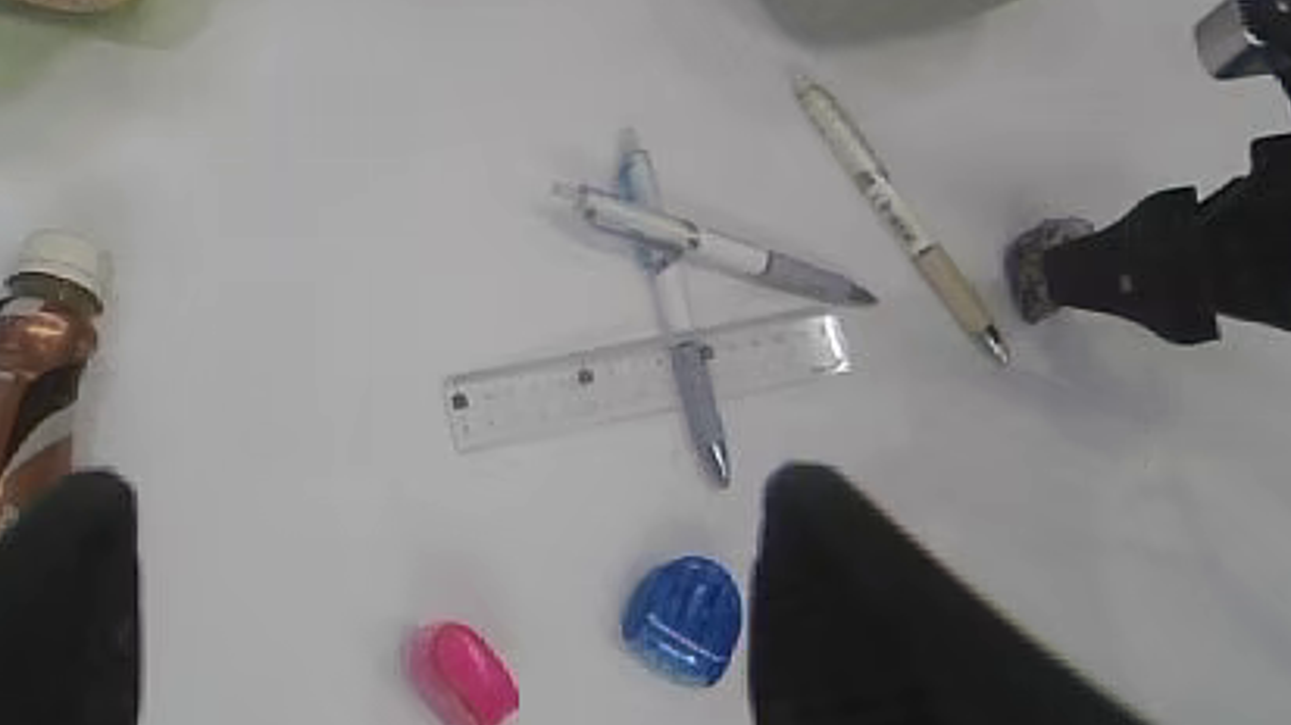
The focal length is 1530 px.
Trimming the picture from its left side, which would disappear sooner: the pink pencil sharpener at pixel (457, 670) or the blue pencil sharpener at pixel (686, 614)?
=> The pink pencil sharpener
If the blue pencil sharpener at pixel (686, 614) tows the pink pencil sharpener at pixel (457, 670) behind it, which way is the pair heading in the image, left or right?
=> Right
